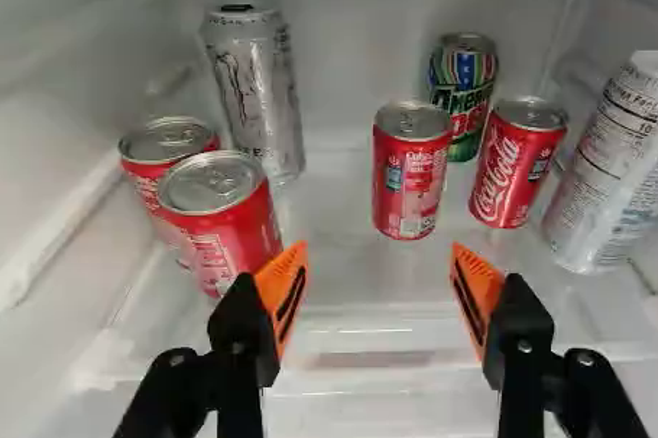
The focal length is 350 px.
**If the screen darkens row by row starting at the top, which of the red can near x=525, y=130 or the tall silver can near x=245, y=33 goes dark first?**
the tall silver can

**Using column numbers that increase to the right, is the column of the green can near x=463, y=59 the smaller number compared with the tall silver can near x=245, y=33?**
no

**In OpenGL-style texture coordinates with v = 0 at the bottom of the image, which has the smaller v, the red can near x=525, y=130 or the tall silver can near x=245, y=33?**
the red can

